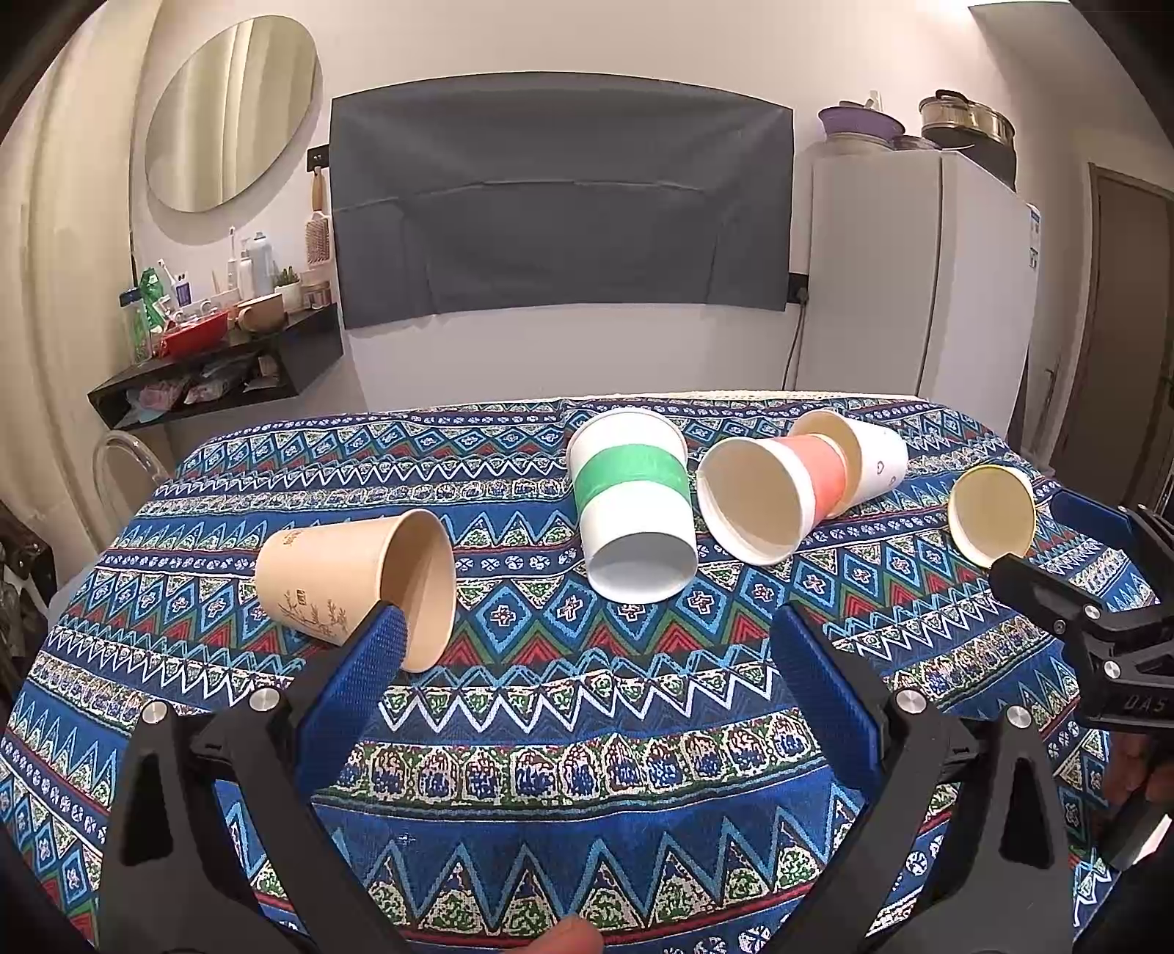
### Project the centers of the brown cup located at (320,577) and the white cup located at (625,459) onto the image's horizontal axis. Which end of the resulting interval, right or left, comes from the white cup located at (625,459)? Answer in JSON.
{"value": "right"}

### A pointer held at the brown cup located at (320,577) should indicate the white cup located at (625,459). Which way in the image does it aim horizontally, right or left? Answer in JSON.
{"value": "right"}

